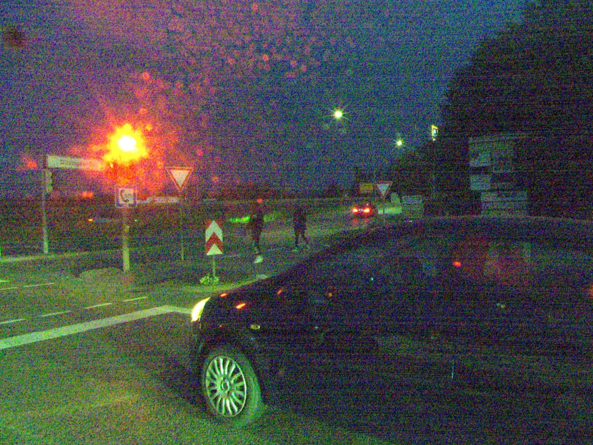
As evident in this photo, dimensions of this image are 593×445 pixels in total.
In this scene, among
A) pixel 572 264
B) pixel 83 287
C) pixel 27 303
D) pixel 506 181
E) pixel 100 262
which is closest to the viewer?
pixel 572 264

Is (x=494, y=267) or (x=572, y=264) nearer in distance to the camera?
(x=572, y=264)

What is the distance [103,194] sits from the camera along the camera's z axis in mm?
12243

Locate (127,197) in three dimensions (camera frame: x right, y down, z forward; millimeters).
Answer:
(-4525, -669, 12556)

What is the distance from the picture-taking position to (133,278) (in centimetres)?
1123

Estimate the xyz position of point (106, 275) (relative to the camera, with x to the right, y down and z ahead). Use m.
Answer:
(-4.77, 1.30, 11.86)

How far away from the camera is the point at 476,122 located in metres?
27.5

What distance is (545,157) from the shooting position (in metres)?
19.2

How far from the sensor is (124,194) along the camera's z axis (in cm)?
1250

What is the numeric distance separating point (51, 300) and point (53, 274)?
15.1ft

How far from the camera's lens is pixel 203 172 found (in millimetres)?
14292

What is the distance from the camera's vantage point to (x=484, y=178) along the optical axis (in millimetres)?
24119

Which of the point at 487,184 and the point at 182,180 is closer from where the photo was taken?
the point at 182,180

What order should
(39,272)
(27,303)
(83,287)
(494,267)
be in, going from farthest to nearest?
(39,272), (83,287), (27,303), (494,267)

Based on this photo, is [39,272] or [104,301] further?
[39,272]

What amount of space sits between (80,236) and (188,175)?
830 inches

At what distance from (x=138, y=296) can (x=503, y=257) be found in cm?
787

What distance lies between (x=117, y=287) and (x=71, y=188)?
3.60 meters

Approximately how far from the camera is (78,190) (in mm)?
12175

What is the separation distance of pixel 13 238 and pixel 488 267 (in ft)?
111

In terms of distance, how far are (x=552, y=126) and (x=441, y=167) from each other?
25.9 ft

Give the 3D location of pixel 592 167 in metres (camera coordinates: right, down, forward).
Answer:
(12.01, -2.14, 16.55)

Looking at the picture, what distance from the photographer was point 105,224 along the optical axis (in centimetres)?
3616
